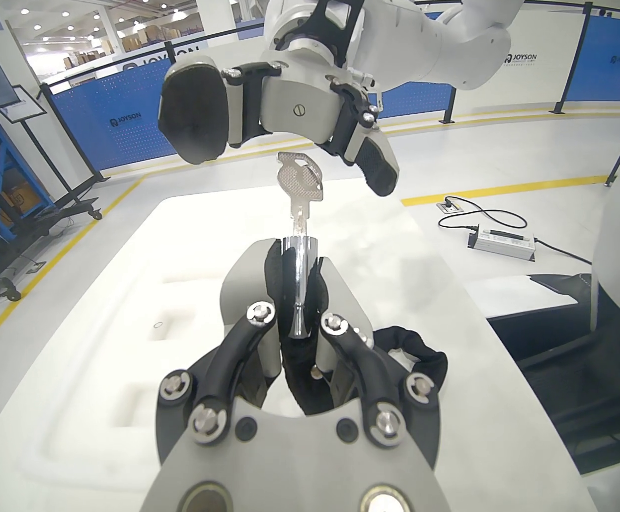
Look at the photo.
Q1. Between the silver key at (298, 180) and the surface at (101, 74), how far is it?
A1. around 3.59 m

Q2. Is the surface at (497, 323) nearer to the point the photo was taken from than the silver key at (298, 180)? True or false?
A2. false

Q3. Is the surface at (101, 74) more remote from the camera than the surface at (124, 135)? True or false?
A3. false

